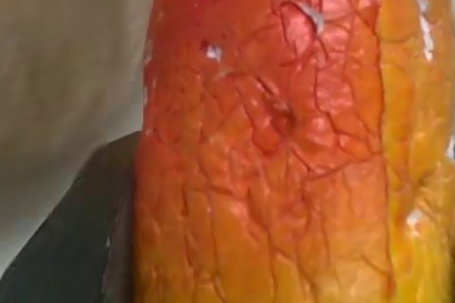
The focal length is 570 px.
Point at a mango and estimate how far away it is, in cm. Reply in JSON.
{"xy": [294, 162], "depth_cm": 5.9}
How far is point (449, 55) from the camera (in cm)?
6.8
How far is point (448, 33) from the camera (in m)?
0.069
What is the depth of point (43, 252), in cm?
6.0
